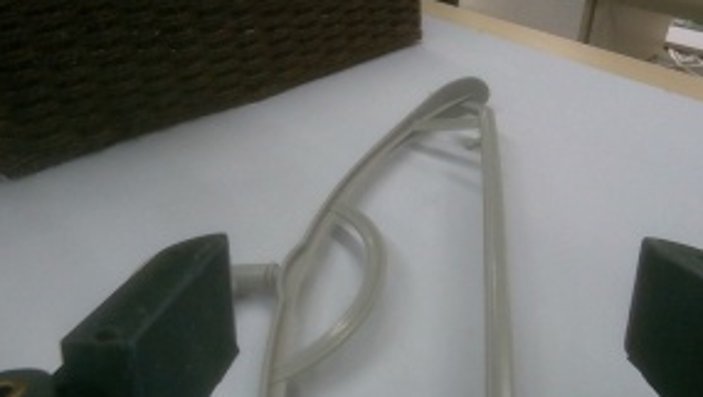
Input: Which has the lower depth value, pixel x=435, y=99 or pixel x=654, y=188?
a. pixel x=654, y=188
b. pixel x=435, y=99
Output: a
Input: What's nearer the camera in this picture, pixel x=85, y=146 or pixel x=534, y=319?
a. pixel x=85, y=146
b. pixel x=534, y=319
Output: b
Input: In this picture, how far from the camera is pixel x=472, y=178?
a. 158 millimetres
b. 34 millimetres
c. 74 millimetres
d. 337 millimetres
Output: d
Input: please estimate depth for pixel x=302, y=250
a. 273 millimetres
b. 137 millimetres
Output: a
